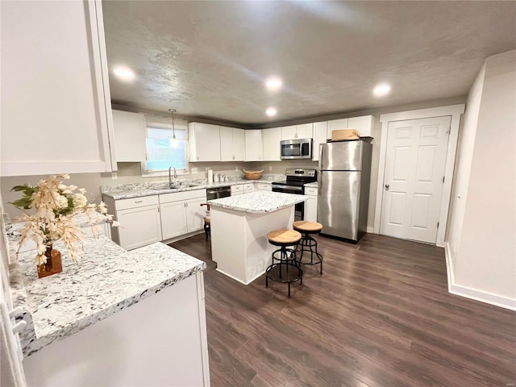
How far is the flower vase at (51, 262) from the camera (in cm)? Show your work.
Edges: (49, 245), (49, 275)
Real size ~ 13.7 cm
Apparent size = 275 - 245 = 30 px
Focal length ~ 220 px
Distance = focal length * real size / apparent size = 220 * 13.7 / 30 = 100.5 cm
